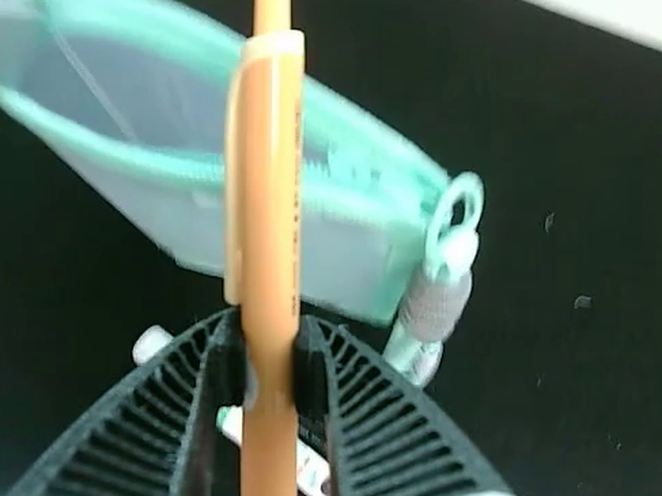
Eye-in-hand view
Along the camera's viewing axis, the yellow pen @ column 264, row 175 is 12.4 centimeters out.
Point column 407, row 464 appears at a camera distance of 9.0 centimeters.
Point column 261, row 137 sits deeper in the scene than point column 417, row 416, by 2.3 centimeters.
